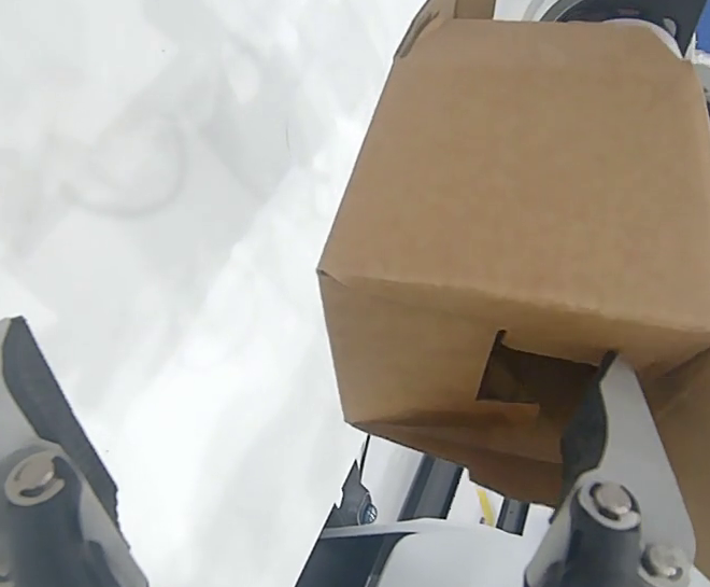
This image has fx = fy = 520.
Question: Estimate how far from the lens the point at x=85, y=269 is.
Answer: about 242 millimeters

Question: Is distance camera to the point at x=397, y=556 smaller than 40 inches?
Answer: yep

